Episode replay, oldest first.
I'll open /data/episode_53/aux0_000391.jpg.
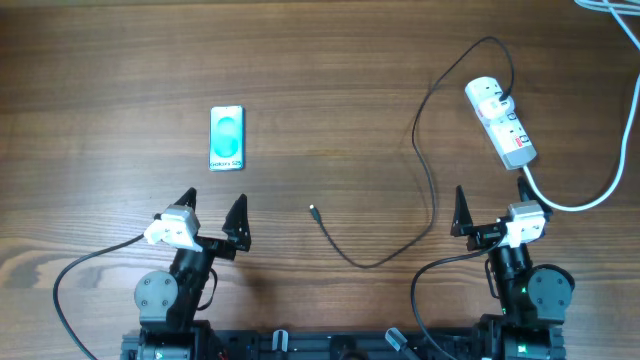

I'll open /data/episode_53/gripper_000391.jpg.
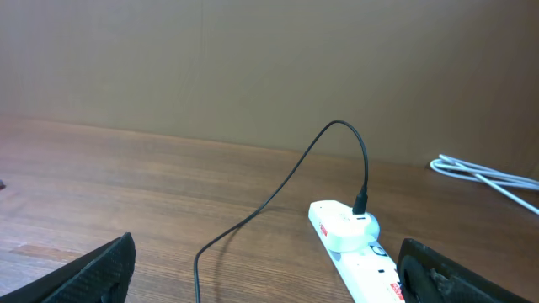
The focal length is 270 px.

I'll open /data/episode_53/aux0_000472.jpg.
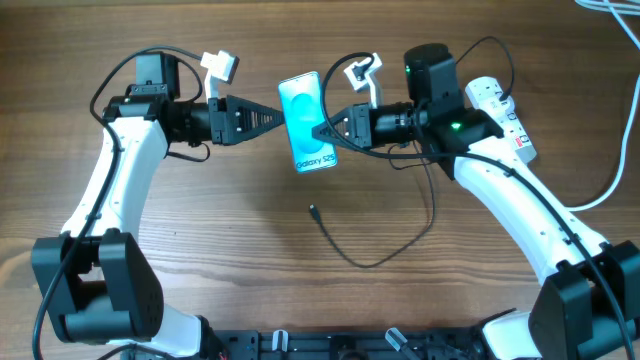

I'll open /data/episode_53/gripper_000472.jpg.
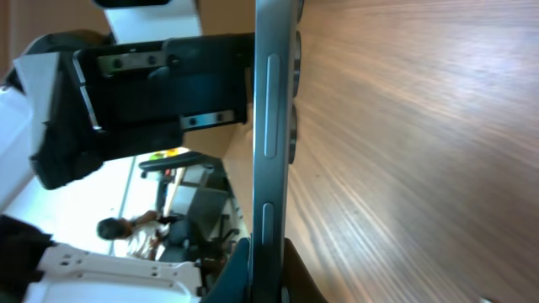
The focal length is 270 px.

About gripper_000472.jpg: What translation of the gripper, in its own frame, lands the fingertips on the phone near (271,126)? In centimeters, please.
0.1 centimeters right, 5.1 centimeters up and 1.5 centimeters back
